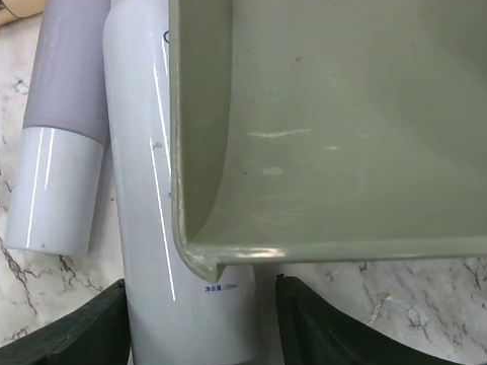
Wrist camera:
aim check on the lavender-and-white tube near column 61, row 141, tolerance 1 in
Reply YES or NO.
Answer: NO
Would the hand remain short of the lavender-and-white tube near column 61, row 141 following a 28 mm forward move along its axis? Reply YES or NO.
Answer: YES
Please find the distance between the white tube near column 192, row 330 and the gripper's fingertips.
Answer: 31 mm
